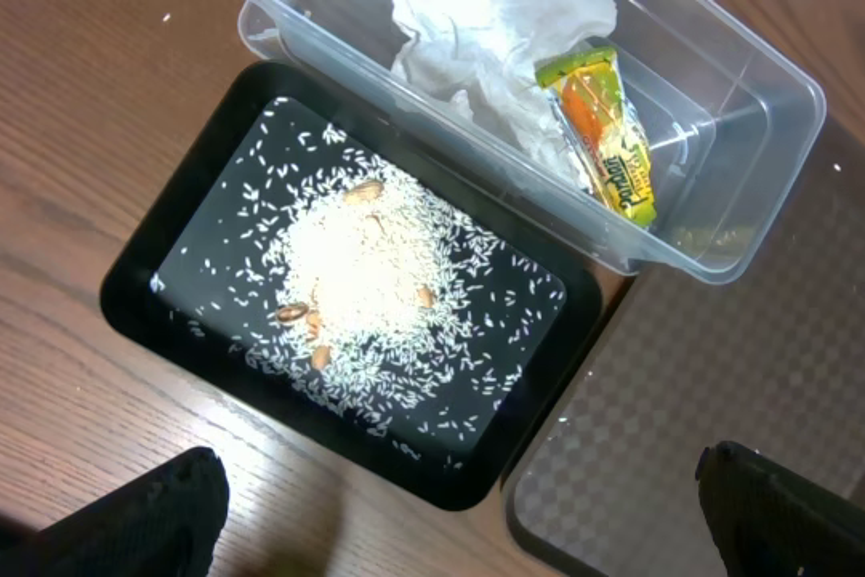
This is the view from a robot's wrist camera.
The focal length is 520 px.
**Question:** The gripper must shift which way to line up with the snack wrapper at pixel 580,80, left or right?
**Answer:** The side of the gripper that the snack wrapper at pixel 580,80 is on is the right.

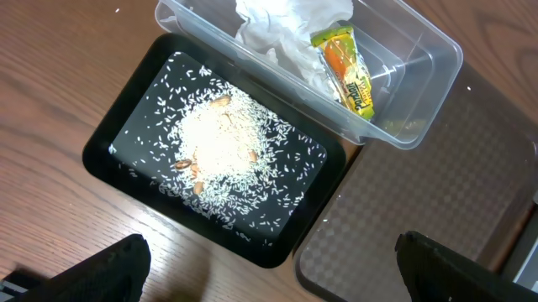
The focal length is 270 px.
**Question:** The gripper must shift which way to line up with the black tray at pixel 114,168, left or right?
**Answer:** The side of the gripper that the black tray at pixel 114,168 is on is the left.

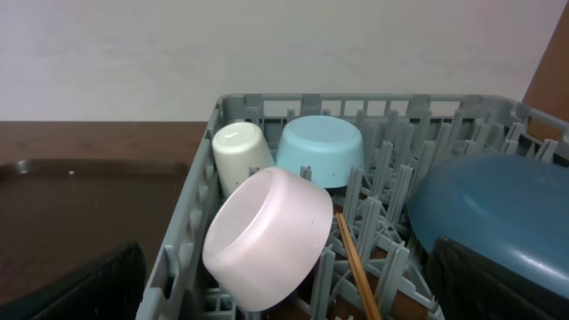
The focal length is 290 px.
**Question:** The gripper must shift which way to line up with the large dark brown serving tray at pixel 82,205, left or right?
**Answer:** The side of the gripper that the large dark brown serving tray at pixel 82,205 is on is the left.

